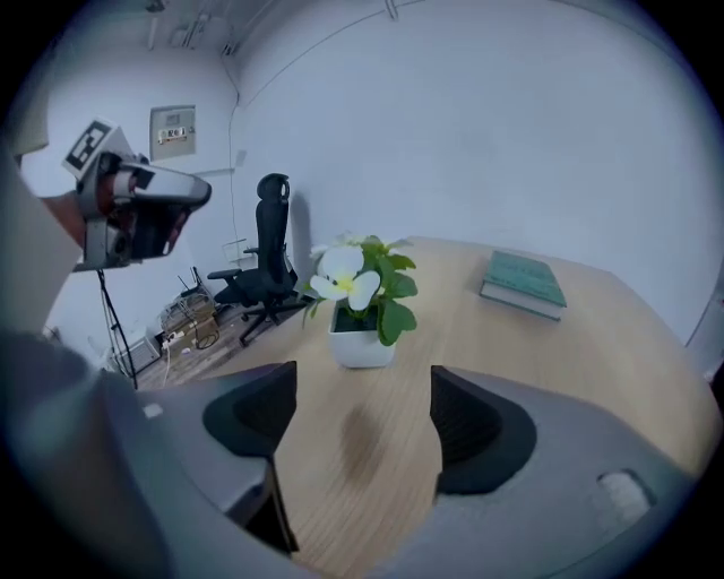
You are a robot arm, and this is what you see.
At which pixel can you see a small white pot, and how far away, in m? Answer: (x=362, y=340), 0.168m
